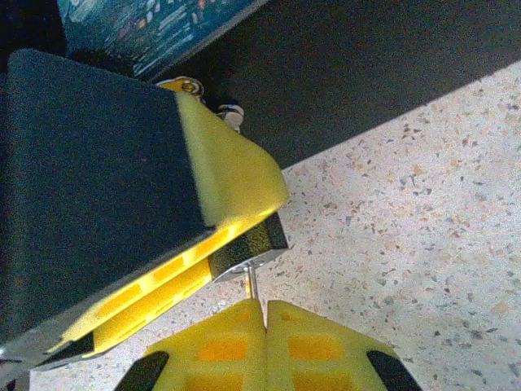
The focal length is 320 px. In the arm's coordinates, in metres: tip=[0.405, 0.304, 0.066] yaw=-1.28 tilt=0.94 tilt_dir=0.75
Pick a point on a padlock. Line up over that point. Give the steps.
Padlock: pixel (264, 236)
Going straight down, the gripper lands at: (266, 317)
Offset right in the picture ≈ 0.005 m
Offset up in the picture ≈ 0.021 m
Picture right, in the arm's axes = (cos(yaw), sin(yaw)) = (cos(-1.28), sin(-1.28)) = (0.287, -0.958)
Picture up, in the arm's axes = (-sin(yaw), cos(yaw)) = (0.958, 0.287)
Move = offset right * picture right + offset up * picture up = 0.005 * (0.287, -0.958) + 0.021 * (0.958, 0.287) = (0.022, 0.001) m
Goal = tip + move = (0.405, 0.304) + (0.022, 0.001) = (0.427, 0.305) m
Distance to move = sqrt(0.022^2 + 0.001^2) = 0.022 m
Lined up to begin with (within 0.02 m)? 0.022 >= 0.02, so no
